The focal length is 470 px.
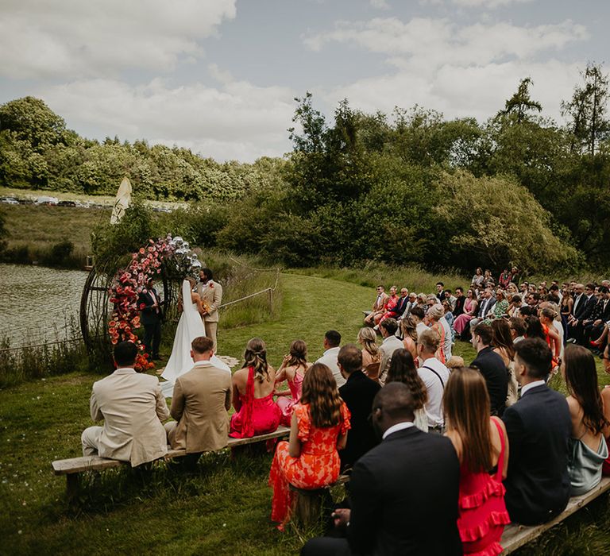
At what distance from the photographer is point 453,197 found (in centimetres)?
3006

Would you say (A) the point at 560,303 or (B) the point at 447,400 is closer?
(B) the point at 447,400

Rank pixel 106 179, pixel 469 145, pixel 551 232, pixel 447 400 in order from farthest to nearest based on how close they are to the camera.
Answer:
pixel 106 179 → pixel 469 145 → pixel 551 232 → pixel 447 400

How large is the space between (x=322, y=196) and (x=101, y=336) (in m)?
23.5

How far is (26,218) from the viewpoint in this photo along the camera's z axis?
1647 inches

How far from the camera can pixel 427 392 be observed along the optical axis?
17.6ft

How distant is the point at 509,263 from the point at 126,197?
22377mm

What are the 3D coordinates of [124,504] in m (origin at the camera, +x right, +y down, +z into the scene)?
(-1.88, 2.36, 4.87)

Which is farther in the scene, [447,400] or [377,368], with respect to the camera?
[377,368]

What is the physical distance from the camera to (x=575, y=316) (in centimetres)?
1348

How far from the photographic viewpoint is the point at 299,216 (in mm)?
32125

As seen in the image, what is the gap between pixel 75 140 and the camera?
6050 cm

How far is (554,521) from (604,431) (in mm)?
922

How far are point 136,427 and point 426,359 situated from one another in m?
3.36

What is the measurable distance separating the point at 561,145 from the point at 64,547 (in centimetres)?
3768

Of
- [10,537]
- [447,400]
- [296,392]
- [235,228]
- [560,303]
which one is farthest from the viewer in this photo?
[235,228]

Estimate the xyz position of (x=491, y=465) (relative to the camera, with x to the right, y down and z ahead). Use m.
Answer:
(1.19, 1.20, 2.99)

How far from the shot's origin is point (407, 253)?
29359 mm

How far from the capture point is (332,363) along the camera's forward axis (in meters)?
6.05

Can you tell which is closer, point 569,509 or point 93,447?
point 569,509

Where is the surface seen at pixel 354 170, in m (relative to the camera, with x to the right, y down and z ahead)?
(3.41, -7.39, 32.09)

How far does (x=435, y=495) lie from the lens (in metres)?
2.54

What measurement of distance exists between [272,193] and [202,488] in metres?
32.3
